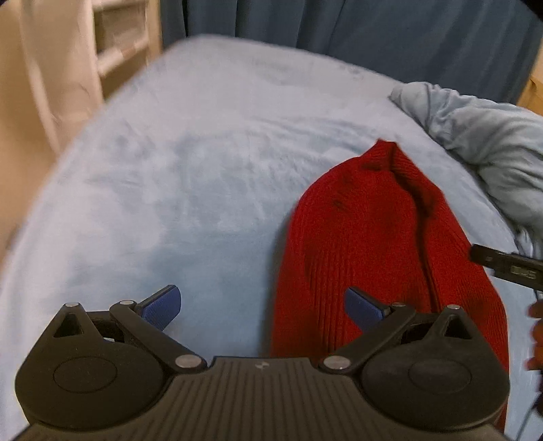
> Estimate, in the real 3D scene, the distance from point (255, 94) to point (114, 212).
47.4 cm
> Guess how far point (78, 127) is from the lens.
63.2 cm
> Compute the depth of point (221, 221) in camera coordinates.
35.1 cm
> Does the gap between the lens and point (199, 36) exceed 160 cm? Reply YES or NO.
NO
